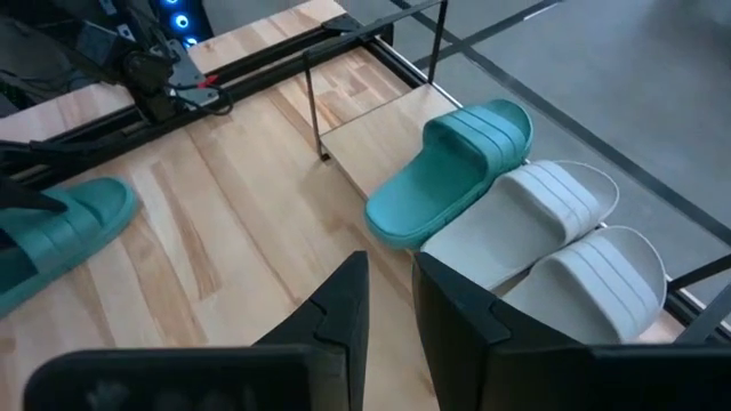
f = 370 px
Input: Find a teal slide. Give the pixel, then the depth in centimetres. Don't guess: give "not visible" if it isn't shown.
Output: [450, 171], 45.1 centimetres
